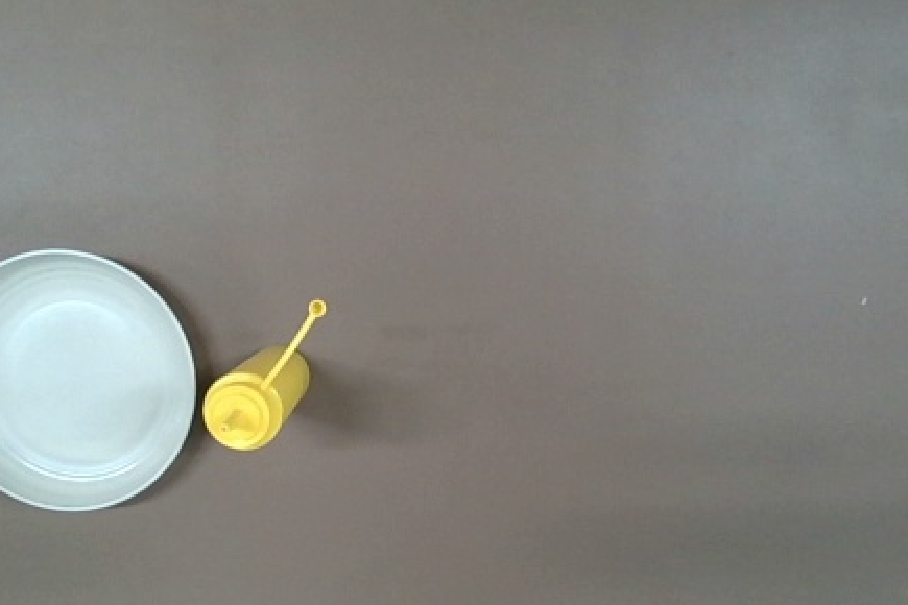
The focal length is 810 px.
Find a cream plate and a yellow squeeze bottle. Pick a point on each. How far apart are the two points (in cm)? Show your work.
Cream plate: pixel (65, 384), depth ~ 61.7 cm
Yellow squeeze bottle: pixel (251, 401), depth ~ 46.8 cm
Difference in the image plane ~ 16.6 cm
Depth difference = 61.7 - 46.8 = 14.9 cm
Total distance = sqrt(difference in the image plane**2 + depth difference**2) = sqrt(16.6**2 + 14.9**2) = 22.3 cm
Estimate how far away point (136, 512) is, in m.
0.634
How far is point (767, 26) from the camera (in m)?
0.569
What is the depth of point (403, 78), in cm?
58.2
